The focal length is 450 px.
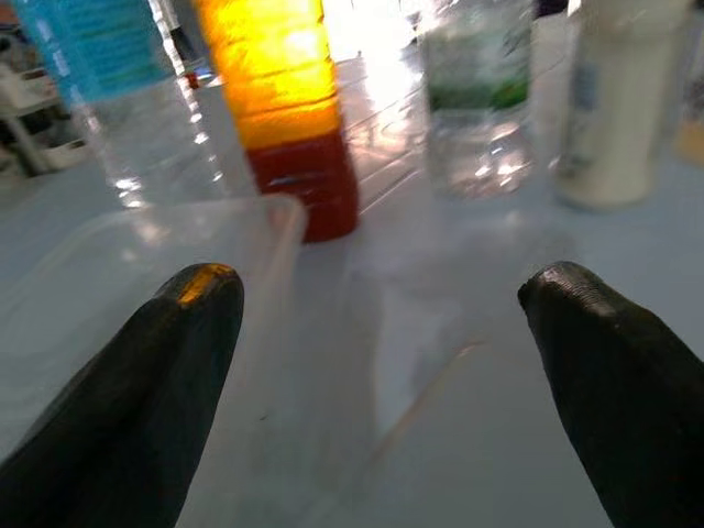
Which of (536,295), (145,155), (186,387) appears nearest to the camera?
(186,387)

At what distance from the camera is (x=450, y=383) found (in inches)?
5.91

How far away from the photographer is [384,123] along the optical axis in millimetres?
397

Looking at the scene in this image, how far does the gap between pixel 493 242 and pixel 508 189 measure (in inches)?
1.99

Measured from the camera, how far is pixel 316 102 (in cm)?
21.9

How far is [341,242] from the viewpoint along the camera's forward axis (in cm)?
24.2

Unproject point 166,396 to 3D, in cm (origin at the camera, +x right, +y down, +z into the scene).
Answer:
(-2.7, 2.0, 6.4)

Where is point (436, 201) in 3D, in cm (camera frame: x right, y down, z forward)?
(4.9, -3.4, 25.6)

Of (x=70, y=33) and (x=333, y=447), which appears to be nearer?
(x=333, y=447)

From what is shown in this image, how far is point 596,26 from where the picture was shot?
0.629 feet

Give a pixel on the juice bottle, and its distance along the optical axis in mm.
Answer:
(279, 99), 217 mm

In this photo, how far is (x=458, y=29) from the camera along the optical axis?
0.711 ft

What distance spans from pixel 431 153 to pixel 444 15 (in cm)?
7.8

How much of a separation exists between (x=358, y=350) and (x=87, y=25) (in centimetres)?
19.5

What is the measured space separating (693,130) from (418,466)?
21.4 cm

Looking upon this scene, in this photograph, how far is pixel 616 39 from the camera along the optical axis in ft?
0.61

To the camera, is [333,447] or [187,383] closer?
[187,383]

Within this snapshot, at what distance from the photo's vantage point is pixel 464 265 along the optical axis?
0.668 ft
